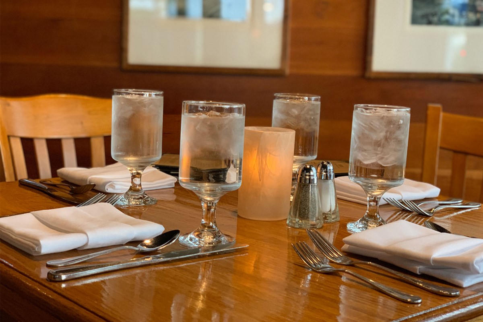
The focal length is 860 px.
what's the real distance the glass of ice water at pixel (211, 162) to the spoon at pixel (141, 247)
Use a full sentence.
The glass of ice water at pixel (211, 162) and the spoon at pixel (141, 247) are 12.6 centimeters apart.
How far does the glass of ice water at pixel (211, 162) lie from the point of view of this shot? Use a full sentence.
The glass of ice water at pixel (211, 162) is at a depth of 99.4 centimeters.
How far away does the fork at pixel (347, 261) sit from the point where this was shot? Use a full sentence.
The fork at pixel (347, 261) appears at a camera distance of 96.7 centimeters.
